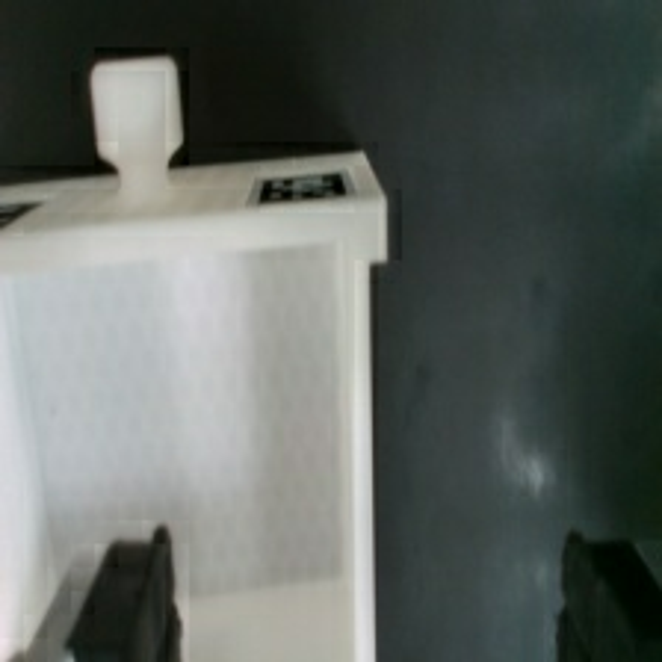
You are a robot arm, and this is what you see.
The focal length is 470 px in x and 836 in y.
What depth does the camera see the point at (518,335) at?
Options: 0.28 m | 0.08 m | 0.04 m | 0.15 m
0.15 m
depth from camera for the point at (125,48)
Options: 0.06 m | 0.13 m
0.13 m
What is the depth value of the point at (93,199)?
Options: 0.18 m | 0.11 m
0.11 m
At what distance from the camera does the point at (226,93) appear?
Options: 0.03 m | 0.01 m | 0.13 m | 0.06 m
0.13 m
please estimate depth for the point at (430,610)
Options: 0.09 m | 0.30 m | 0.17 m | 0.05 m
0.17 m
